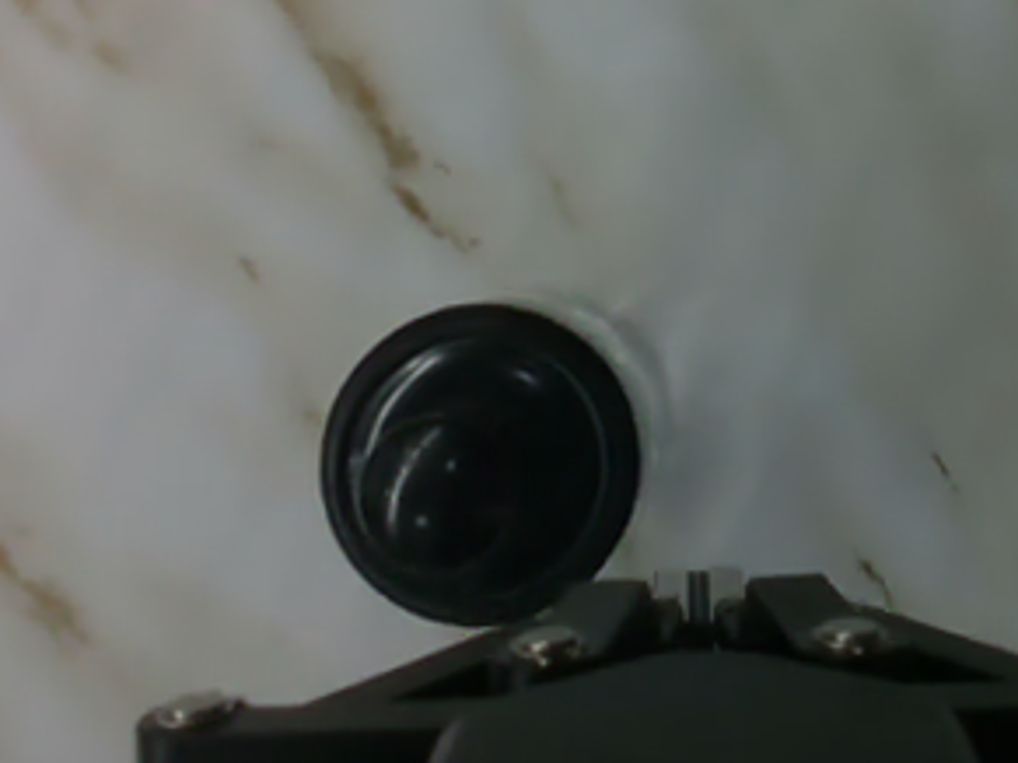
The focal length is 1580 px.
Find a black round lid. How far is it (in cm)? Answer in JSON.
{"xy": [481, 446], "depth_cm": 28.7}
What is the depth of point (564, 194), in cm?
43.6
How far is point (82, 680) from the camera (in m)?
0.427
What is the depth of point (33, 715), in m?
0.427
